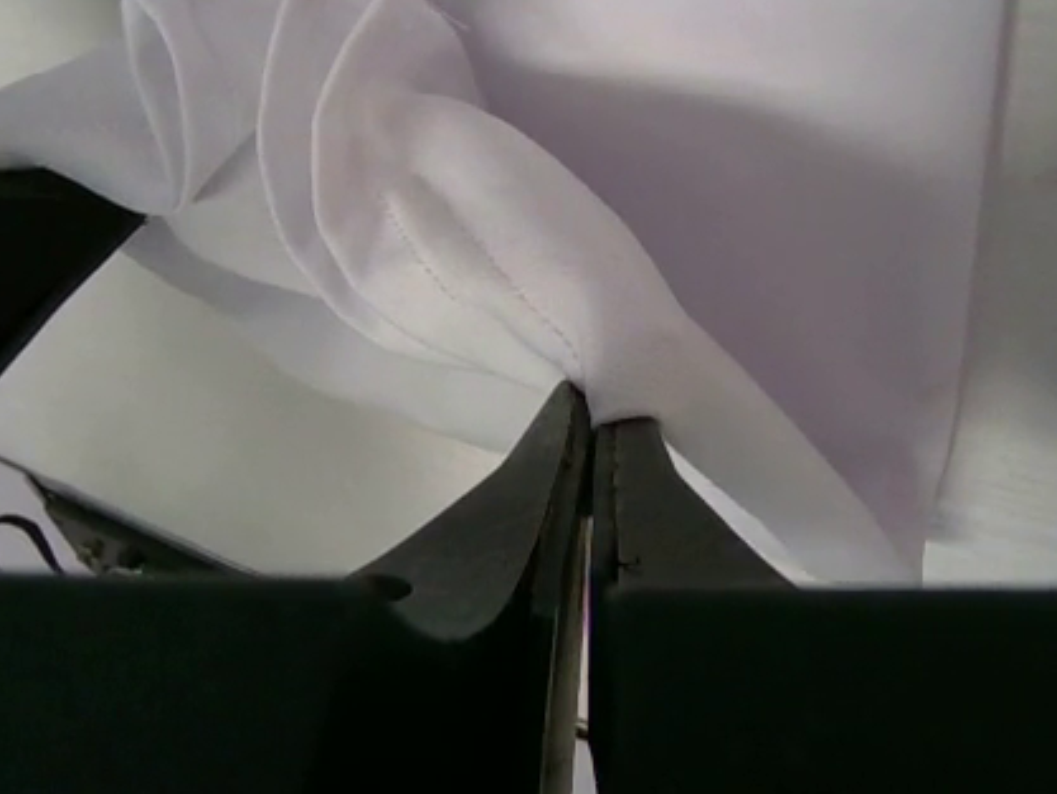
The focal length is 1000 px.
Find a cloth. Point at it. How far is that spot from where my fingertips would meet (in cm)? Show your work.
Where the fingertips would meet: pixel (602, 402), depth ~ 14.9 cm
Cloth: pixel (556, 49), depth ~ 21.6 cm
Forward = object depth - fingertip depth = 21.6 - 14.9 = 6.7 cm
Right of the fingertips ~ -1.3 cm
Down from the fingertips ~ -6.9 cm
Total distance = sqrt(forward**2 + right**2 + down**2) = sqrt(6.7**2 + (-1.3)**2 + (-6.9)**2) = 9.7 cm
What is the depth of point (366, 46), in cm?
18.6
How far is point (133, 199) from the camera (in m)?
0.206
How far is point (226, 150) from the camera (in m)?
0.195
